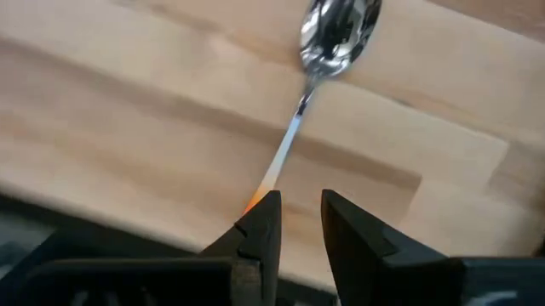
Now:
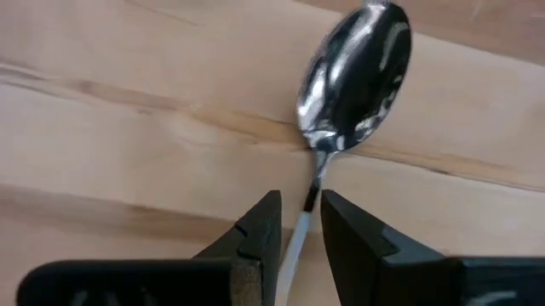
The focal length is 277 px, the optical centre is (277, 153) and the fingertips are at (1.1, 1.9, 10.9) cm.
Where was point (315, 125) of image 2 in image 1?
[310, 50]
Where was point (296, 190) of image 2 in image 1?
[291, 101]
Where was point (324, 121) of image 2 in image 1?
[316, 47]
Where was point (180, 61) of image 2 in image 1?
out of view
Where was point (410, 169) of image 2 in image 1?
[382, 99]
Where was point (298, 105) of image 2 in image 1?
[301, 31]
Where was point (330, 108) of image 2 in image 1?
[322, 37]
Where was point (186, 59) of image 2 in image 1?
out of view
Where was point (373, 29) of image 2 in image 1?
out of view
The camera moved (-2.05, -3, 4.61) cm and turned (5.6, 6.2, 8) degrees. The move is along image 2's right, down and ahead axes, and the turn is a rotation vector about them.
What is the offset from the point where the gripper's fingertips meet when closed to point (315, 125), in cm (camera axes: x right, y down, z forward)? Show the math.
Match in image 1: (310, 50)
Lens distortion: small
Corrected for the turn = (310, 50) rotated by (-5.6, -6.2, -8) degrees = (267, 79)
Disparity in x = 267 − 315 = -48 px
Pixels from centre = 267 − 277 = -10 px
Depth = (focal length × move right − pixels from centre × move ahead) / disparity = (277 × (-2.05) − (-10) × 4.61) / (-48) = (-567.85 − (-46.1)) / (-48) = -521.75 / (-48) = 10.9 cm
Right of the camera = (x − centre x) × depth / focal length = (315 − 277) × 10.9 / 277 = 1.5 cm
Down from the camera = (y − centre y) × depth / focal length = (125 − 153) × 10.9 / 277 = -1.1 cm
From the fingertips = (right, down, depth) − fingertips = (1.5, -1.1, 10.9) − (1.1, 1.9, 10.9) = (0.4, -3.0, 0.0) cm
Would the fingertips close on that exact spot? no
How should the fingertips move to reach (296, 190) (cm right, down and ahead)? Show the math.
Match in image 1: (291, 101)
Lens distortion: small
Corrected for the turn = (291, 101) rotated by (-5.6, -6.2, -8) degrees = (256, 129)
Disparity in y = 129 − 190 = -61 px
Pixels from centre = 129 − 153 = -24 px
Depth = (focal length × move down − pixels from centre × move ahead) / disparity = (277 × (-3) − (-24) × 4.61) / (-61) = (-831 − (-110.64)) / (-61) = -720.36 / (-61) = 11.8 cm
Right of the camera = (x − centre x) × depth / focal length = (296 − 277) × 11.8 / 277 = 0.8 cm
Down from the camera = (y − centre y) × depth / focal length = (190 − 153) × 11.8 / 277 = 1.6 cm
From the fingertips = (right, down, depth) − fingertips = (0.8, 1.6, 11.8) − (1.1, 1.9, 10.9) = (-0.3, -0.3, 0.9) cm
Would the fingertips close on that exact spot? maybe
